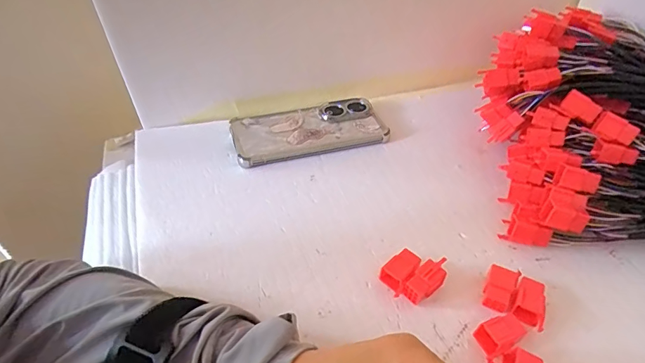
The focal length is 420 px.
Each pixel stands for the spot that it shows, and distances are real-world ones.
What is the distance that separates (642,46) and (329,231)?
391 millimetres

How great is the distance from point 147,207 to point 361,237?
7.92 inches

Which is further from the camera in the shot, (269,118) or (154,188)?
(269,118)

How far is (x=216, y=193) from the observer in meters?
0.402

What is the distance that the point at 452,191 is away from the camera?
0.412 meters

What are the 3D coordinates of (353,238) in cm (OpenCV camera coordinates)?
(2.7, 4.9, 36.4)

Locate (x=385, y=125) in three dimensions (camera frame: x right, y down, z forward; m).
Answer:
(0.069, -0.061, 0.462)

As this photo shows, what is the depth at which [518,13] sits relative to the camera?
0.533m

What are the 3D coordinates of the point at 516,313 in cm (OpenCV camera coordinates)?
(13.9, 9.5, 30.3)

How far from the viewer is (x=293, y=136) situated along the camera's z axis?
449 millimetres

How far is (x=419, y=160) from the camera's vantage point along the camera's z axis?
44.7 centimetres

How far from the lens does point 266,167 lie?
43.0 centimetres

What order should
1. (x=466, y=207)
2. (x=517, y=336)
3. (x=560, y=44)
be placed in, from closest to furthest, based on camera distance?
(x=517, y=336) < (x=466, y=207) < (x=560, y=44)

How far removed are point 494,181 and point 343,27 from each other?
8.68 inches

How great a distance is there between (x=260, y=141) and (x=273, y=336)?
10.21 inches

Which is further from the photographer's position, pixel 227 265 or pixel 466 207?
pixel 466 207

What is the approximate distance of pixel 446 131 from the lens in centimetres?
47.9

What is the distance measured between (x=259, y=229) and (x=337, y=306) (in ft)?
0.328

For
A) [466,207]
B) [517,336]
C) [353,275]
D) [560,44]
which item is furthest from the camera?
[560,44]

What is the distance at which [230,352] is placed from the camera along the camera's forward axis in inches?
8.63

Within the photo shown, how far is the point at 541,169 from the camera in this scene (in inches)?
14.76

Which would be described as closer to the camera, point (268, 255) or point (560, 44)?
point (268, 255)

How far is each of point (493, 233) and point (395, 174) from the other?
0.109m
